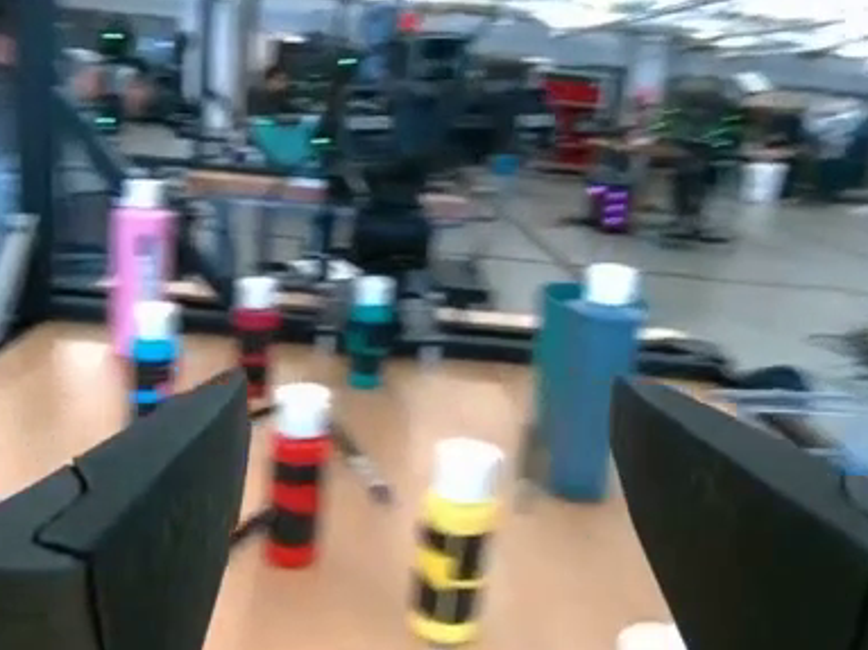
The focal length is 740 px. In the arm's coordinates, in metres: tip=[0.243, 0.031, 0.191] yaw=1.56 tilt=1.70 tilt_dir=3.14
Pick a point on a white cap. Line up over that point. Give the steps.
White cap: pixel (467, 458)
Going straight down, the gripper lands: below the picture
Error right in the picture ≈ 0.044 m
Error up in the picture ≈ 0.216 m
Picture right, in the arm's axes = (cos(yaw), sin(yaw)) = (cos(1.56), sin(1.56)) = (0.011, 1.000)
Picture up, in the arm's axes = (-sin(yaw), cos(yaw)) = (-1.000, 0.011)
Move = error right · picture right + error up · picture up = 0.044 · (0.011, 1.000) + 0.216 · (-1.000, 0.011) = (-0.216, 0.046) m
Goal = tip + move = (0.243, 0.031) + (-0.216, 0.046) = (0.027, 0.077) m
Distance to move = √((-0.216)² + 0.046²) = 0.221 m
Already lined up (within 0.02 m)? 0.221 ≥ 0.02, so no
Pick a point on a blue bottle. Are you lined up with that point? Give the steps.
Blue bottle: pixel (592, 311)
Going straight down, the gripper lands: below the picture
Error right in the picture ≈ 0.141 m
Error up in the picture ≈ 0.365 m
Picture right, in the arm's axes = (cos(yaw), sin(yaw)) = (cos(1.56), sin(1.56)) = (0.011, 1.000)
Picture up, in the arm's axes = (-sin(yaw), cos(yaw)) = (-1.000, 0.011)
Move = error right · picture right + error up · picture up = 0.141 · (0.011, 1.000) + 0.365 · (-1.000, 0.011) = (-0.363, 0.145) m
Goal = tip + move = (0.243, 0.031) + (-0.363, 0.145) = (-0.120, 0.176) m
Distance to move = √((-0.363)² + 0.145²) = 0.391 m
Lined up (within 0.02 m)? 0.391 ≥ 0.02, so no
